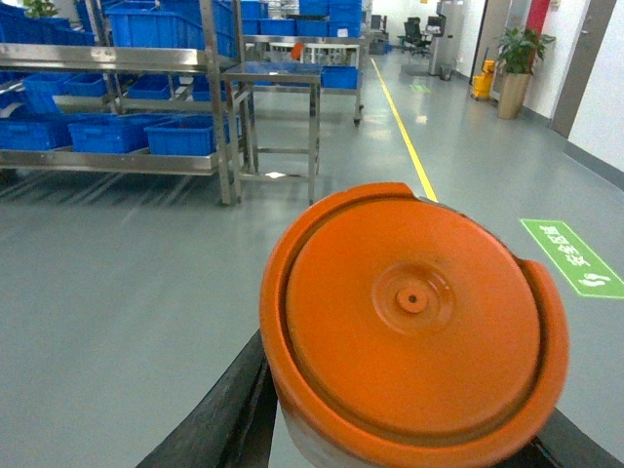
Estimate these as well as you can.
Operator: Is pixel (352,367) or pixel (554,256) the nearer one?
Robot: Pixel (352,367).
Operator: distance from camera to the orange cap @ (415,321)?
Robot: Roughly 6.6 centimetres.
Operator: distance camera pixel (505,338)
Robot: Roughly 6.5 centimetres.
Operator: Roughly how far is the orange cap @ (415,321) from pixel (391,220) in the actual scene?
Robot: Roughly 1.8 centimetres.
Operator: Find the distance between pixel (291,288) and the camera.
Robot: Roughly 6.7 centimetres.
